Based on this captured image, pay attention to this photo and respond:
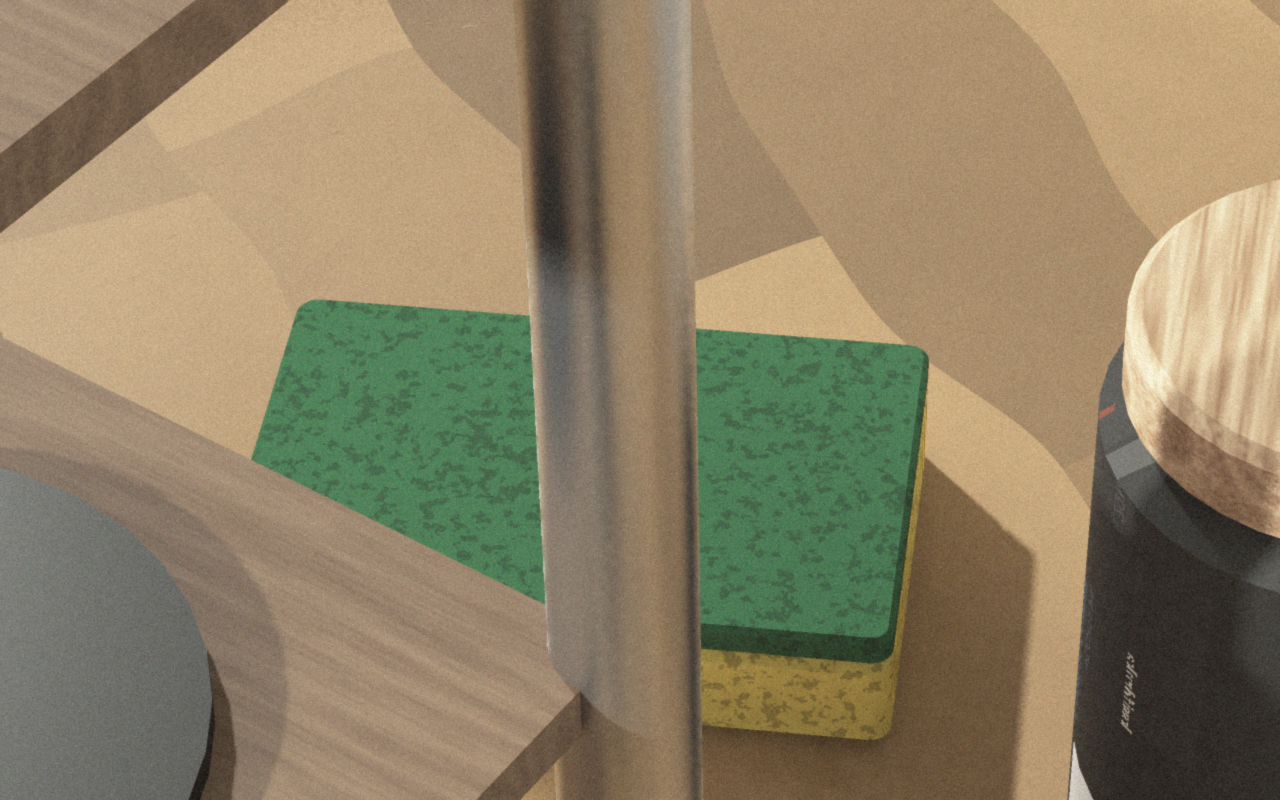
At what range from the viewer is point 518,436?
26.12 inches

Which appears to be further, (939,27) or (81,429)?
(939,27)

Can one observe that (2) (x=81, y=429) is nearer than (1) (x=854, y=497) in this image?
Yes

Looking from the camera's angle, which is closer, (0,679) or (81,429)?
(0,679)

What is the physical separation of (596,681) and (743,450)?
0.669ft

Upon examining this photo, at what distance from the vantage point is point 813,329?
72.0 centimetres

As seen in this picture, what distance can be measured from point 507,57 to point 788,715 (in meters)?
0.19

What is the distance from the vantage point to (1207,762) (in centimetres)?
54.0

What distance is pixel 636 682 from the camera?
458 mm

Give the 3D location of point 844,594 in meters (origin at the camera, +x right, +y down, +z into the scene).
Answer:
(0.033, 0.032, 0.634)

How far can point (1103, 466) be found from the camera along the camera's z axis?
1.751ft

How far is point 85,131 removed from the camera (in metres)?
0.33

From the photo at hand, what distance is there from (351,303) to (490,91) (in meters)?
0.10

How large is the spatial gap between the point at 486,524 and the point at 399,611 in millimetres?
177

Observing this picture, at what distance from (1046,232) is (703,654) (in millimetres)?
144

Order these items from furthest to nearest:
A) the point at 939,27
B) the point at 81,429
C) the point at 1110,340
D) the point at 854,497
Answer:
the point at 939,27, the point at 1110,340, the point at 854,497, the point at 81,429

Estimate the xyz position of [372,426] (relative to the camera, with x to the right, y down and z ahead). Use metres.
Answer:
(-0.046, 0.005, 0.666)

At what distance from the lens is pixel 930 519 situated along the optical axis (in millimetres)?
683

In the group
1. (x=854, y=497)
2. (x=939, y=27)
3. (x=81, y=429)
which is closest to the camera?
(x=81, y=429)

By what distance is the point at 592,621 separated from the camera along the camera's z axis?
17.79 inches

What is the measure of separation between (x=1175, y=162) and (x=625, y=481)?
0.34 meters

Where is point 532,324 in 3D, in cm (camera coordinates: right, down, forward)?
(-1.2, -0.8, 42.8)

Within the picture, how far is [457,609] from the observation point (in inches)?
18.57
